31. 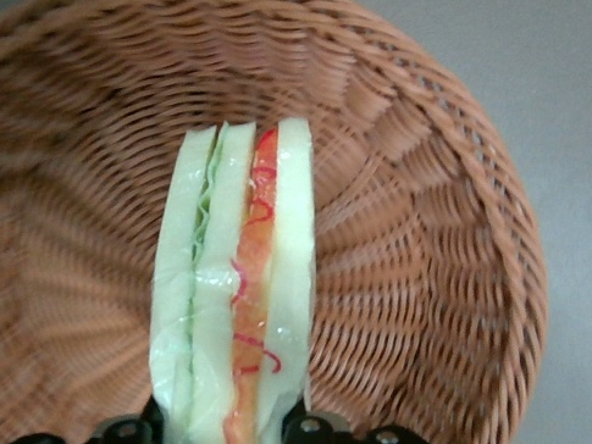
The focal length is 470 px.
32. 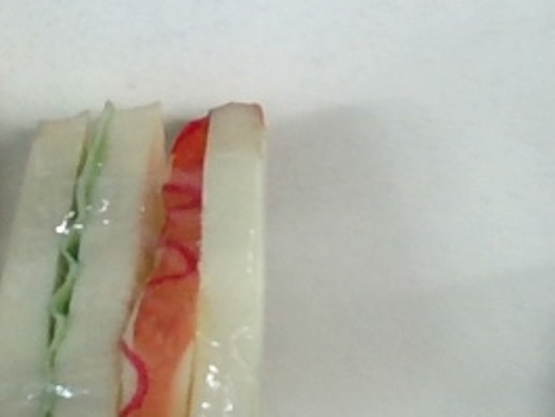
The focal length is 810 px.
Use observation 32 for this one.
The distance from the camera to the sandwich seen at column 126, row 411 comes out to 12.1 centimetres.
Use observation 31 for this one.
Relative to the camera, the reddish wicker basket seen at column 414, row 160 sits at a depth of 20.5 centimetres.
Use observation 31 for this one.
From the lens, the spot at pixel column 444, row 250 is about 22.1 centimetres away.
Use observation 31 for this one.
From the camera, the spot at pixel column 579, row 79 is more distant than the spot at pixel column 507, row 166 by 4.0 centimetres.
